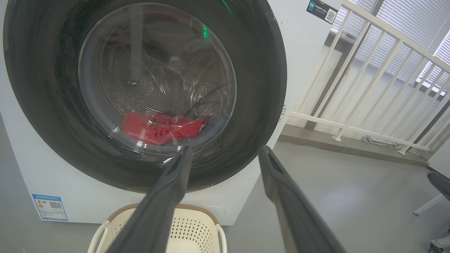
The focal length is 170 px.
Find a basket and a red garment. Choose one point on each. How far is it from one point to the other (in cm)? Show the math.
Basket: pixel (195, 230), depth ≈ 54.1 cm
Red garment: pixel (156, 128), depth ≈ 44.0 cm
Difference across the image ≈ 33.2 cm
Depth difference = 54.1 - 44.0 = 10.1 cm
Total distance = √(difference across the image² + depth difference²) = √(33.2² + 10.1²) = 34.7 cm
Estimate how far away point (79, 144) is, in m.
0.33
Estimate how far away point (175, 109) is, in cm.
43.8
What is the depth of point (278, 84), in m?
0.32
